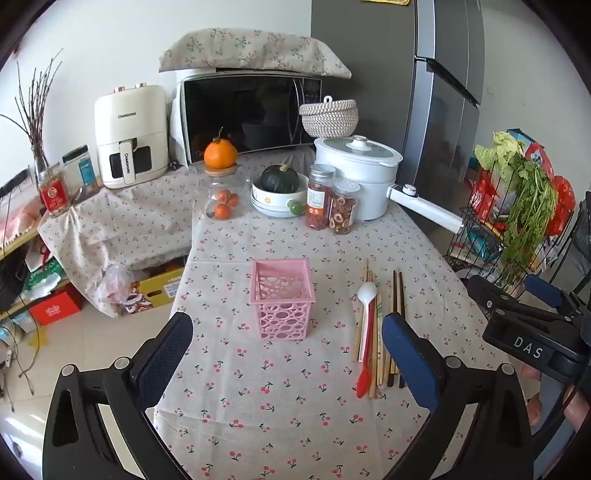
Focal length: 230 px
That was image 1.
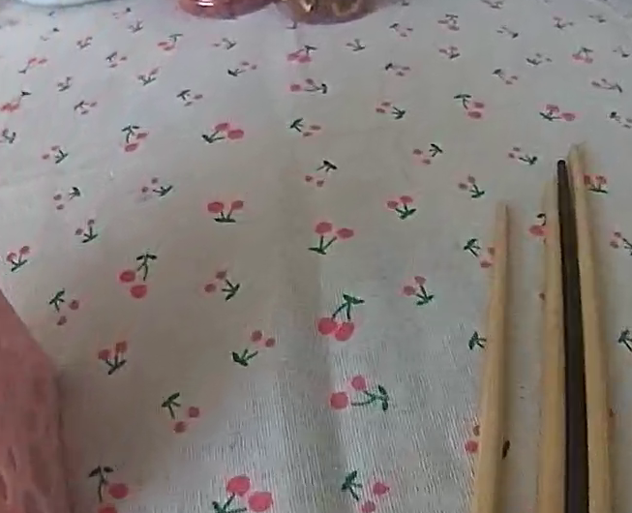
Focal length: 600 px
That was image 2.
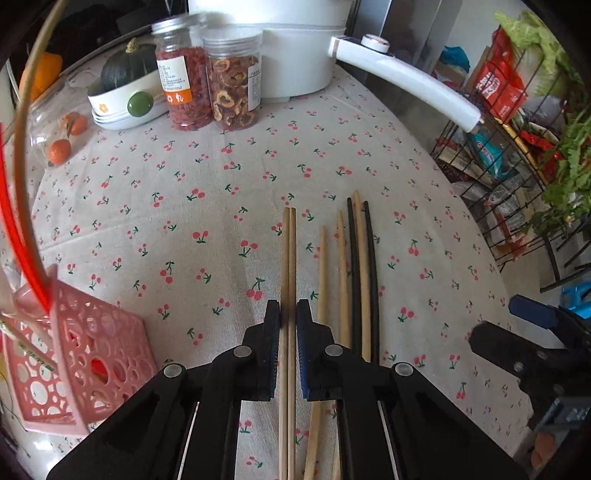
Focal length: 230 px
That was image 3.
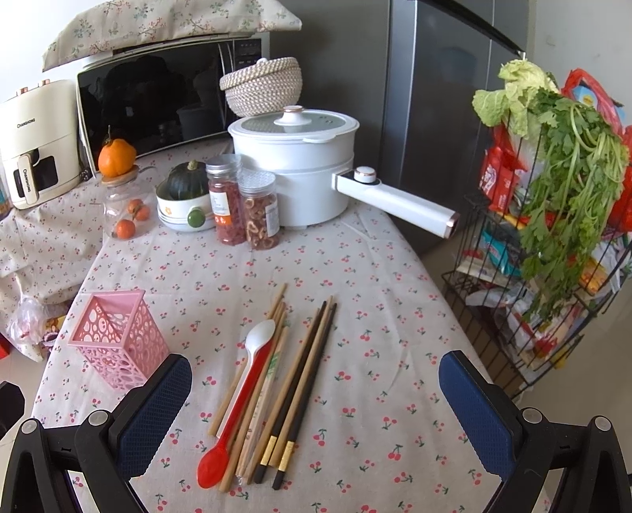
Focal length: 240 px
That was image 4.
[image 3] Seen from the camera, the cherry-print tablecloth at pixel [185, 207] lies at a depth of 188 mm.
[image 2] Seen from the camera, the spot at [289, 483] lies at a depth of 155 mm.
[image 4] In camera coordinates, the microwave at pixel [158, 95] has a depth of 496 mm.
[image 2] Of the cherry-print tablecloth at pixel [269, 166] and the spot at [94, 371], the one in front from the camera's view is the spot at [94, 371].
